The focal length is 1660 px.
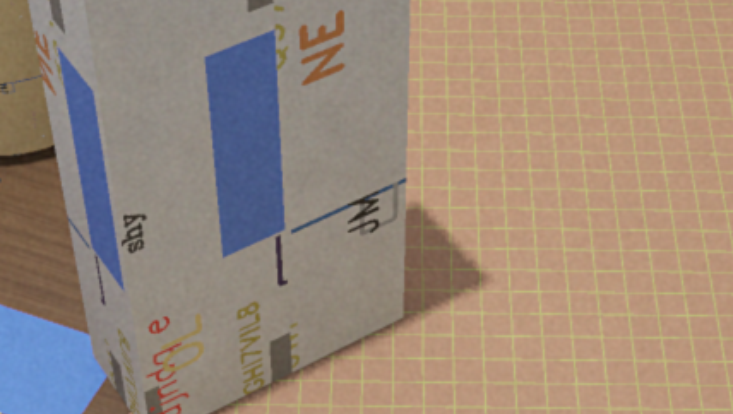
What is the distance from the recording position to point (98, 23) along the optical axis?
370mm

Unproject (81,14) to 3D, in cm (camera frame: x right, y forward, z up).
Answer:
(-6.3, 37.0, 4.3)

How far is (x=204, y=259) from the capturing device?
441 mm

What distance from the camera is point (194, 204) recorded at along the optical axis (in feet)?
1.396

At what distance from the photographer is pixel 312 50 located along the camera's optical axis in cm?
41.4

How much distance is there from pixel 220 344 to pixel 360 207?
55 mm

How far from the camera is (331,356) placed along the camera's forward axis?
502 millimetres

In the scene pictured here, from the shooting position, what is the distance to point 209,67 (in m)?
0.398

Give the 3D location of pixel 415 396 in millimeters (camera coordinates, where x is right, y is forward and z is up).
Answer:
(14, 491, -56)

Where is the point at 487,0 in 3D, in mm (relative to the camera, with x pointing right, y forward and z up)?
(46, 623, 78)

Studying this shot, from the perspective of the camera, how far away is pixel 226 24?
0.392 metres

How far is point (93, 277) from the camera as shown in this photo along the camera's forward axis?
1.511 ft

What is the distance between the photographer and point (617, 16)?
0.617 meters
